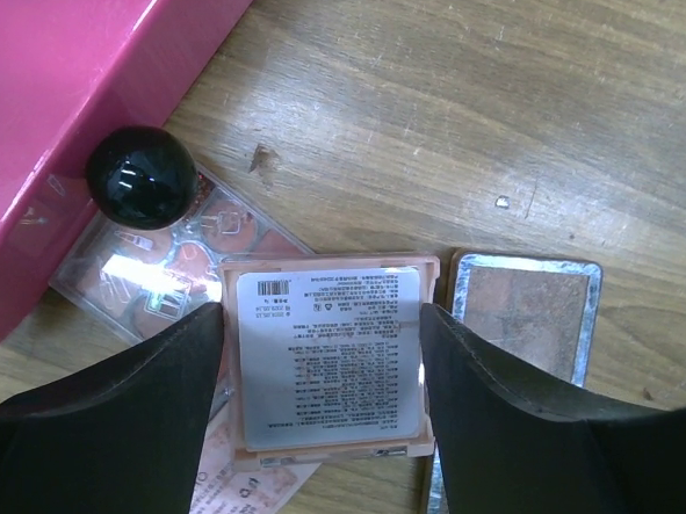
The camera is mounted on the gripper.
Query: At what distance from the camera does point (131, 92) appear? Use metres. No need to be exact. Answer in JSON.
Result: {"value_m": 0.12}
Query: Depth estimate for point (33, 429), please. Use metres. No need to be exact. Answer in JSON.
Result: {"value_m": 0.06}
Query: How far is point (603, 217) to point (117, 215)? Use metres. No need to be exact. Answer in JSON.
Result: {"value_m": 0.16}
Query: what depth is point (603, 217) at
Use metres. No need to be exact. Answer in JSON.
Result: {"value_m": 0.16}
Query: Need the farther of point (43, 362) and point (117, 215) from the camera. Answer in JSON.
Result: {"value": "point (43, 362)"}
